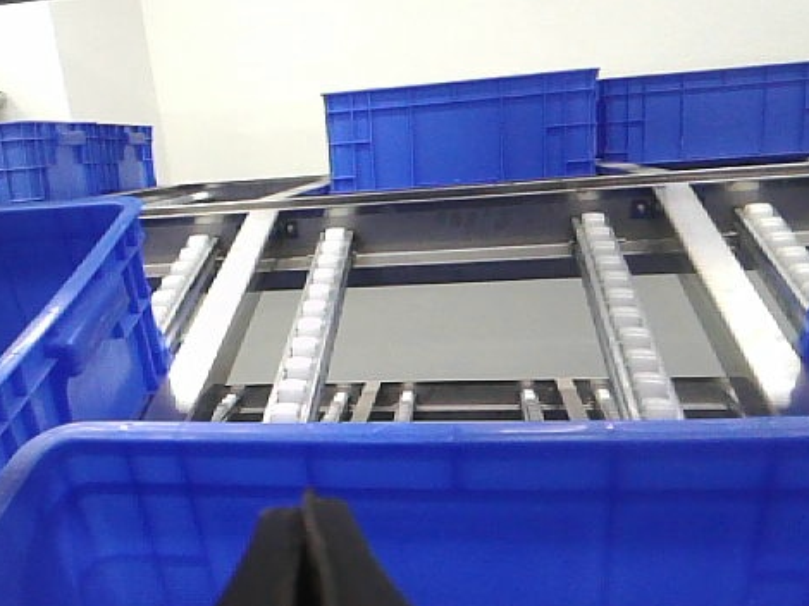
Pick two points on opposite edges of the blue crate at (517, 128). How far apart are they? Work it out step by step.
Real span ≈ 42.6 cm
Edge pixels: (330, 143), (594, 121)
Span in the image = √((594 - 330)² + (143 - 121)²) = 265 px
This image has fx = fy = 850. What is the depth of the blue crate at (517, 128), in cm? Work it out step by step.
Distance from the camera = focal length × real span / span in the image = 850 × 42.6 / 265 = 136.6 cm
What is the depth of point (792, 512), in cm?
38.4
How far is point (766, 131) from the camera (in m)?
1.636
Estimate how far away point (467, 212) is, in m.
1.053
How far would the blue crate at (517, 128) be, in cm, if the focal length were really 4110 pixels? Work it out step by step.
Distance from the camera = focal length × real span / span in the image = 4110 × 42.6 / 265 = 660.7 cm
